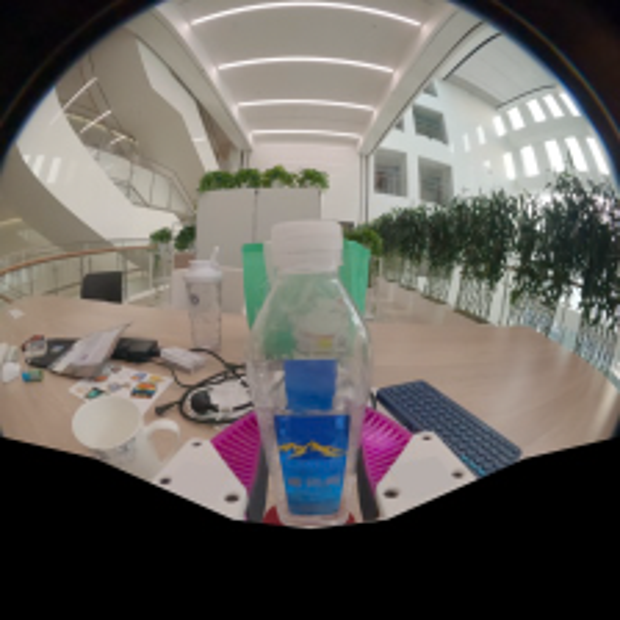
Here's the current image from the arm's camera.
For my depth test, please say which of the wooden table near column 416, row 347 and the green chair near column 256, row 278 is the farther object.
The more distant is the wooden table.

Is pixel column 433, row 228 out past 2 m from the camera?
Yes

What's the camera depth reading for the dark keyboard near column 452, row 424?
Around 0.29 m.

